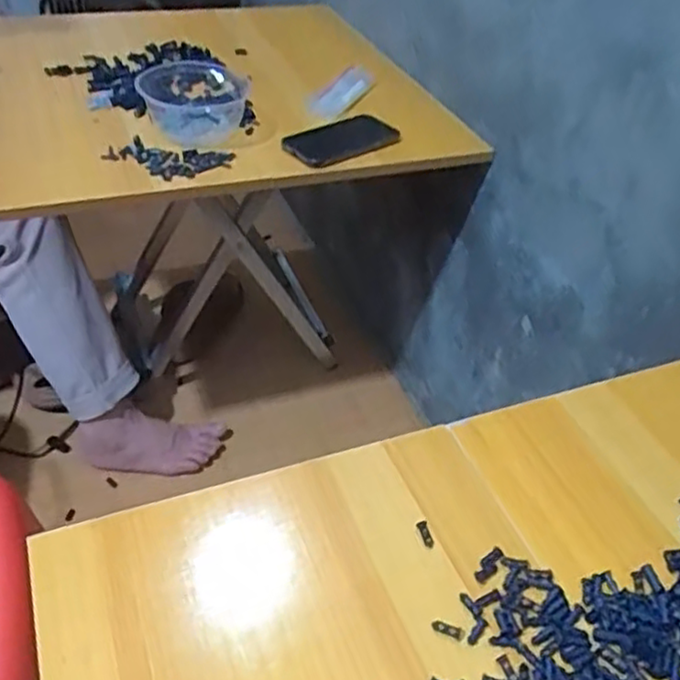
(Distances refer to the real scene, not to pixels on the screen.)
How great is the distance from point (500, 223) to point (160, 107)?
45.6 centimetres

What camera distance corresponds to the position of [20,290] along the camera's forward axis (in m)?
0.929

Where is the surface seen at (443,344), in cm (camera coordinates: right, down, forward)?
(16.7, 0.7, 111.6)

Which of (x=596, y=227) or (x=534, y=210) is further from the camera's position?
(x=534, y=210)

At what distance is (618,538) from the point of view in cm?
45.9

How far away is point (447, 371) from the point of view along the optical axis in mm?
1100

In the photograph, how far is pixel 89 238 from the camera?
1.217m

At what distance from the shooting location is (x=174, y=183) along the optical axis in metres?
0.772

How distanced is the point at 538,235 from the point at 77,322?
0.631 m

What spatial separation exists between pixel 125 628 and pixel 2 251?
2.148ft

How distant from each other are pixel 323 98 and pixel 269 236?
0.662 metres

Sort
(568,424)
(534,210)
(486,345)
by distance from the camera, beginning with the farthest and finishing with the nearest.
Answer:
(486,345)
(534,210)
(568,424)

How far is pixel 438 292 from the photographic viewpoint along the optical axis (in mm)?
1112

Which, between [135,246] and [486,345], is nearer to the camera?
[486,345]

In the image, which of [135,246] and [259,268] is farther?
[135,246]

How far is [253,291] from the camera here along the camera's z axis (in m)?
1.365

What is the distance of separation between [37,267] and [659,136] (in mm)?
755

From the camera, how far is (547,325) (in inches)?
34.39

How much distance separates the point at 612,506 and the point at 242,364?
0.886 meters

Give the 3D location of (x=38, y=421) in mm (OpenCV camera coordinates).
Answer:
(-476, 128, 1087)

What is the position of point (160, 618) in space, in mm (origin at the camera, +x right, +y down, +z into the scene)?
(-102, 159, 394)

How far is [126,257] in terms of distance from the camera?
1.275 meters

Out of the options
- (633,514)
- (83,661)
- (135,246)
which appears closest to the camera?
(83,661)
